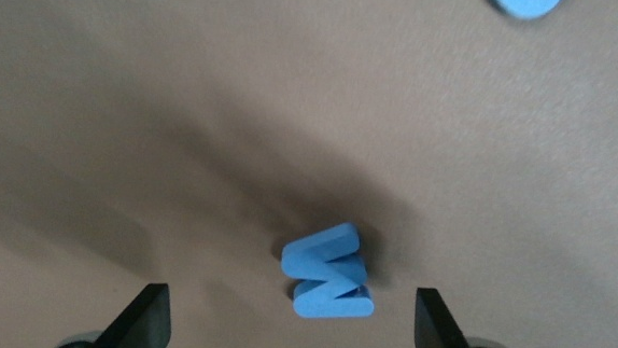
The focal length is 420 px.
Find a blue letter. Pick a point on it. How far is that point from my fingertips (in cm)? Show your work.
Where the fingertips would meet: at (293, 307), depth ≈ 16.4 cm
Blue letter: at (328, 272), depth ≈ 16.0 cm
Ahead = object depth − fingertip depth = 16.0 − 16.4 = -0.4 cm
Right of the fingertips ≈ 1.4 cm
Down from the fingertips ≈ -1.6 cm
Distance = √(ahead² + right² + down²) = √((-0.4)² + 1.4² + (-1.6)²) = 2.2 cm
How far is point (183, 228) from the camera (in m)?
0.16
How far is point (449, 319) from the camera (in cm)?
12.5
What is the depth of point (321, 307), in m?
0.16
